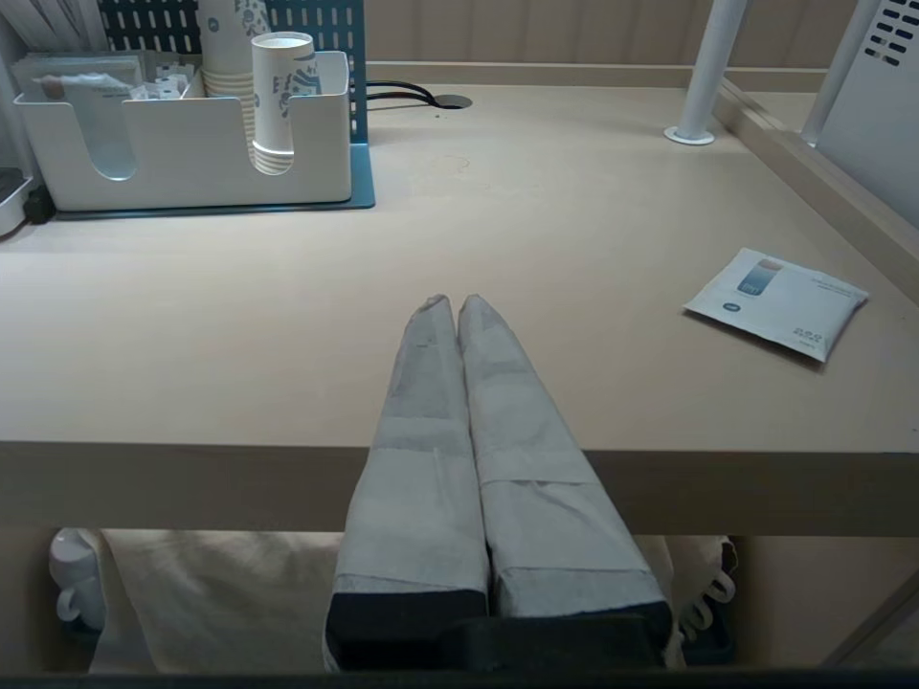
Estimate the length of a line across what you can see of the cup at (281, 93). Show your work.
Actual size ≈ 5.7 cm
Endpoints: (254, 94), (320, 92)
Apparent size = √((320 - 254)² + (94 - 92)²) = 66 px
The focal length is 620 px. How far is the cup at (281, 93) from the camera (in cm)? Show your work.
Depth = focal length × actual size / apparent size = 620 × 5.7 / 66 = 53.5 cm
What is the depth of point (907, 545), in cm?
48.9
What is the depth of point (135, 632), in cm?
71.8
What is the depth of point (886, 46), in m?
0.58
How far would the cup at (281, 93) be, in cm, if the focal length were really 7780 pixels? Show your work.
Depth = focal length × actual size / apparent size = 7780 × 5.7 / 66 = 671.9 cm
